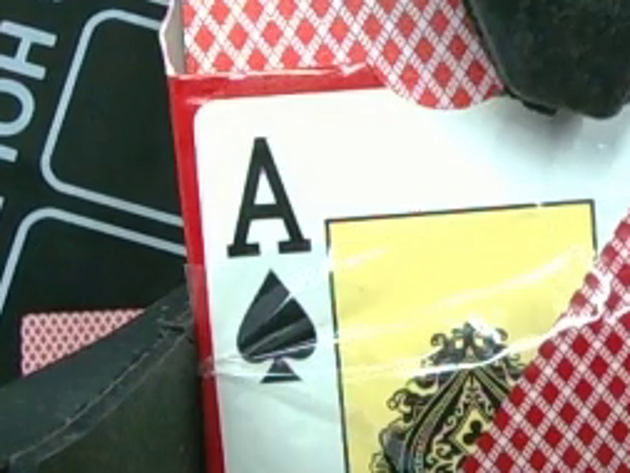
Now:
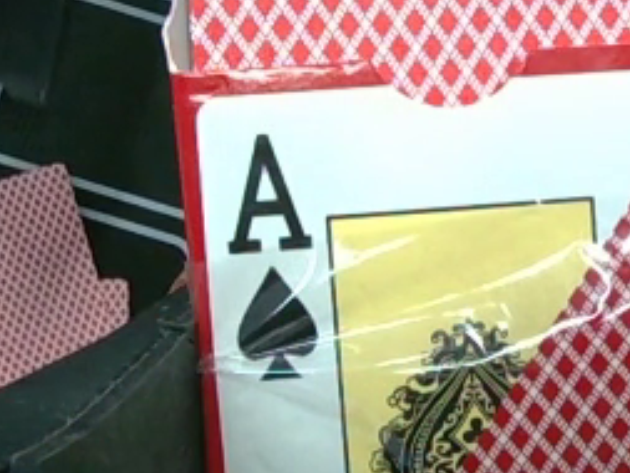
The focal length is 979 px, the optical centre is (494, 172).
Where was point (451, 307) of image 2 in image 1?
moved
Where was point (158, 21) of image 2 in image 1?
hidden
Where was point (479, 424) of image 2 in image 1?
moved
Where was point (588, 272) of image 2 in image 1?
moved
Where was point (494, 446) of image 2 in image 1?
moved
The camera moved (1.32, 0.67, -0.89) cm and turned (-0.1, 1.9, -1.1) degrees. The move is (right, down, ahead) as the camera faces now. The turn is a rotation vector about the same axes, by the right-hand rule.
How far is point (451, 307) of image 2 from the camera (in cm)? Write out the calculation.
Match in image 1: it moved, so can't triangulate
Estimated depth ≈ 11.1 cm
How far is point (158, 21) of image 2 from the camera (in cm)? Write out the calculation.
Match in image 1: hidden, so can't triangulate
Estimated depth ≈ 37.6 cm
